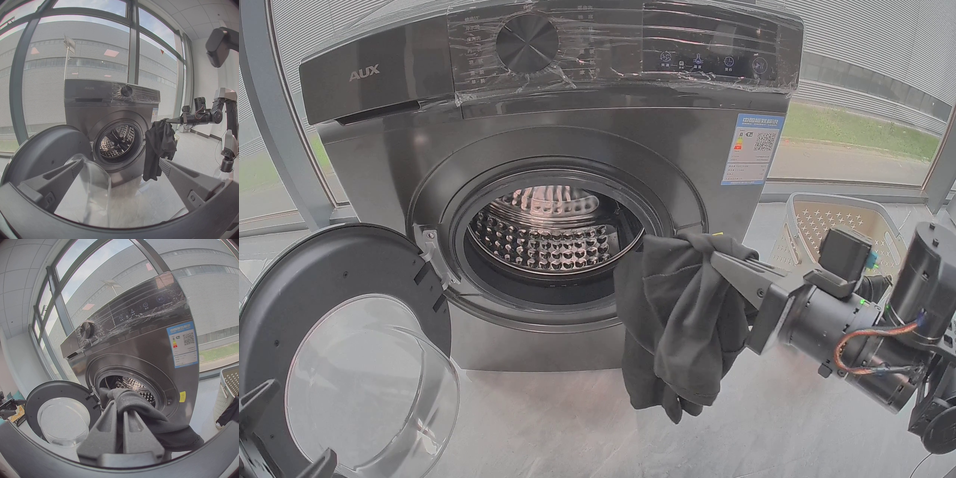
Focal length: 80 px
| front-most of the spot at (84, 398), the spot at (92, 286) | the spot at (84, 398) |
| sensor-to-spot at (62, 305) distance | 108.9 centimetres |
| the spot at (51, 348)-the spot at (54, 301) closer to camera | the spot at (54, 301) |
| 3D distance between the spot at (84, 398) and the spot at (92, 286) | 126.3 centimetres |
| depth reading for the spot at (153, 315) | 16.0 centimetres |
